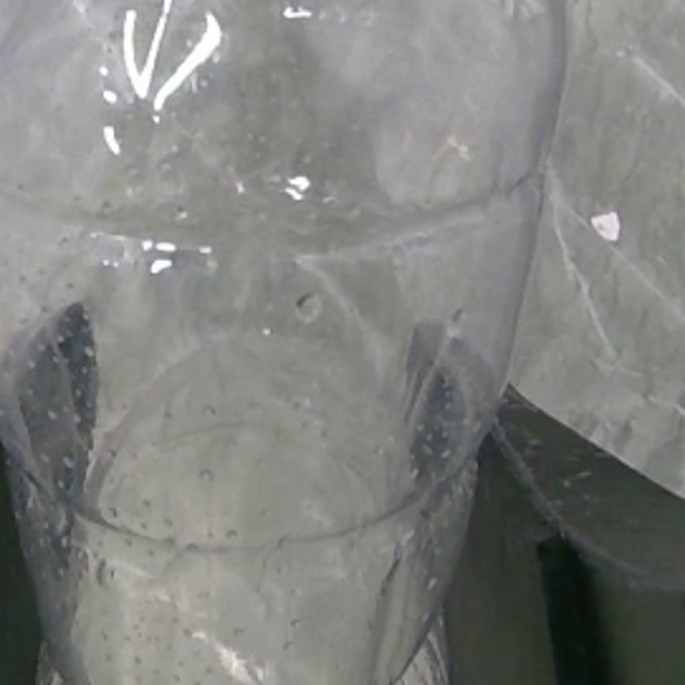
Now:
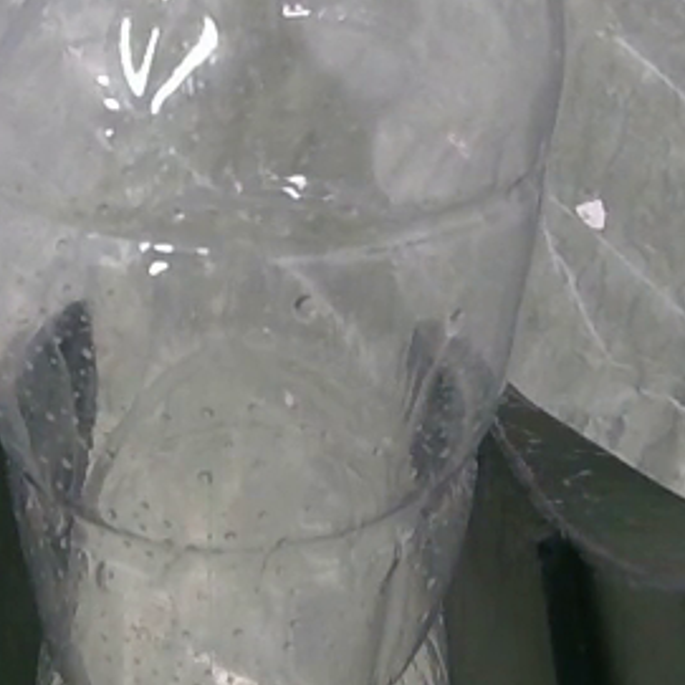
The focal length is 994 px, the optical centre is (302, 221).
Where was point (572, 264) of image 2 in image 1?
[586, 273]
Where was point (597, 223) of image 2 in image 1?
[612, 235]
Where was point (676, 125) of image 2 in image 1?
out of view
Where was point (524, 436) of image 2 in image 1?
on the gripper
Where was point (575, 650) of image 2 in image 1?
on the gripper
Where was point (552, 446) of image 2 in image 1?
on the gripper
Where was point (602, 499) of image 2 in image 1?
on the gripper
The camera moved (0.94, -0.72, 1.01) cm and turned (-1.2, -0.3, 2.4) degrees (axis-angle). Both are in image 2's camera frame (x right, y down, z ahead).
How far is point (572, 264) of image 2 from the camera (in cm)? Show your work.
Match in image 1: (586, 273)
Lens distortion: small
Without the rotation = (586, 273) rotated by (1.2, 0.3, -2.4) degrees = (593, 240)
Disparity in y = 240 - 264 = -24 px
Pixels from centre = 240 - 221 = 19 px
Depth = (focal length * move down - pixels from centre * move ahead) / disparity = (994 * (-0.72) - 19 * 1.01) / (-24) = (-715.68 - 19.19) / (-24) = -734.87 / (-24) = 30.6 cm
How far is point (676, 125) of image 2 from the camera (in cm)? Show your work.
Match in image 1: out of view, so can't triangulate
Depth by eye ~ 30.7 cm
